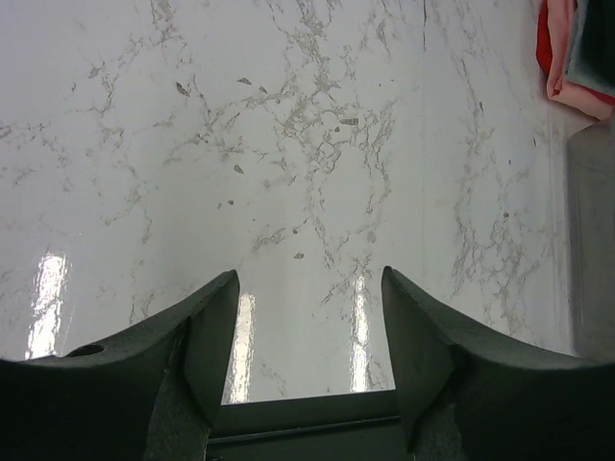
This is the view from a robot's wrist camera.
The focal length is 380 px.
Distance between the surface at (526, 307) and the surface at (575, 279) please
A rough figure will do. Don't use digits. One hundred thirty-one millimetres
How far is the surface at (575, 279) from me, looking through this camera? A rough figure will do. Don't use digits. Six hundred millimetres
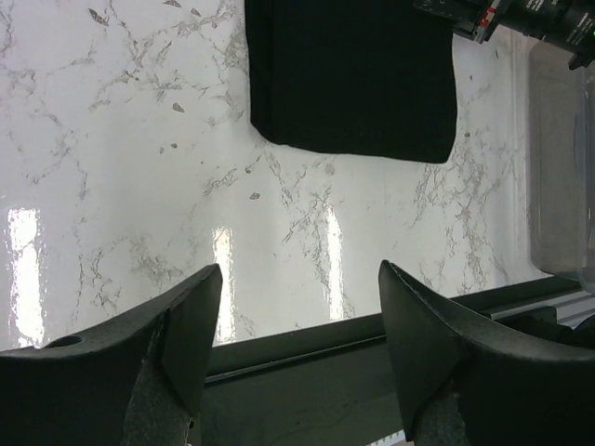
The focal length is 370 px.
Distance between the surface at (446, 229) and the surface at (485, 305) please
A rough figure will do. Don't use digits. One hundred forty-seven millimetres
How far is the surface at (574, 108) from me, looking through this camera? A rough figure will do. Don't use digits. Five hundred thirty-five millimetres
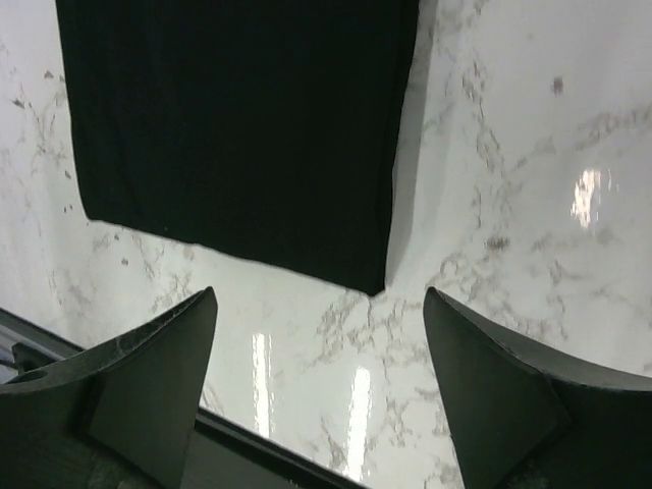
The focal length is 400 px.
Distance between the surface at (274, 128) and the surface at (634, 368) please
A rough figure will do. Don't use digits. Two hundred forty-six millimetres
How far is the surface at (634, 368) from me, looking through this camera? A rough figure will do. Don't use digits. Two hundred eight millimetres
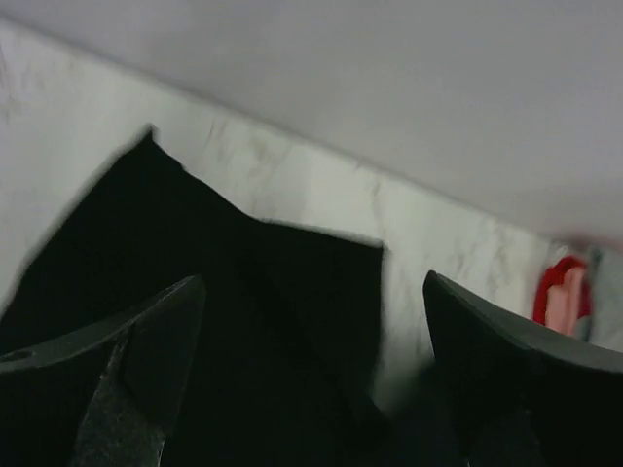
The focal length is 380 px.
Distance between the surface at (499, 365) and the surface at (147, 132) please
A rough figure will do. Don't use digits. Three hundred sixty-two millimetres
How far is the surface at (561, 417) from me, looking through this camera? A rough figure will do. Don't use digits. Sixty-five millimetres
